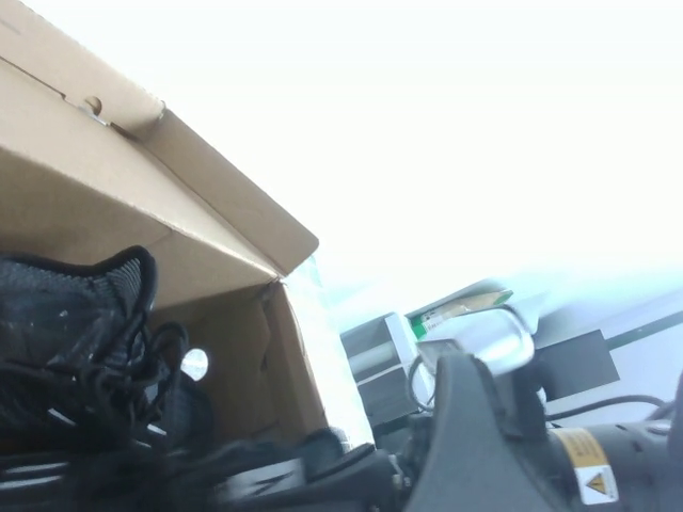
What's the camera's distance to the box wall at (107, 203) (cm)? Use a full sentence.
In this image, the depth of the box wall at (107, 203) is roughly 32.3 centimetres.
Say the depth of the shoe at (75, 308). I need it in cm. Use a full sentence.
In this image, the depth of the shoe at (75, 308) is roughly 35.3 centimetres.
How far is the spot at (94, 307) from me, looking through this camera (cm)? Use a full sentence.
The estimated depth of the spot at (94, 307) from the camera is 34.9 centimetres.
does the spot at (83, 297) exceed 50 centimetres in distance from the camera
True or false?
false
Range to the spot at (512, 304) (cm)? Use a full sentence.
The distance between the camera and the spot at (512, 304) comes out to 162.5 centimetres.
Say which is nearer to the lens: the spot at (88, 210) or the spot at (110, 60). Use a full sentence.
The spot at (88, 210) and the spot at (110, 60) differ in depth, and the closer of them is the spot at (88, 210).
